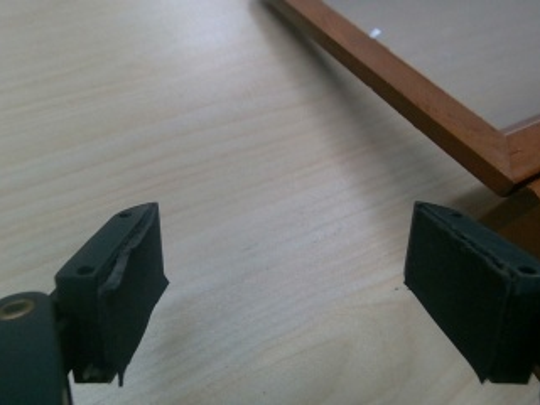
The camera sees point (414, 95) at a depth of 15 centimetres.
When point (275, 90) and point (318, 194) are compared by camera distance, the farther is point (275, 90).
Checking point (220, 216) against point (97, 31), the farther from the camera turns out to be point (97, 31).
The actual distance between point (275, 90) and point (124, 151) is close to 9 centimetres.
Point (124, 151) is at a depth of 17 centimetres.
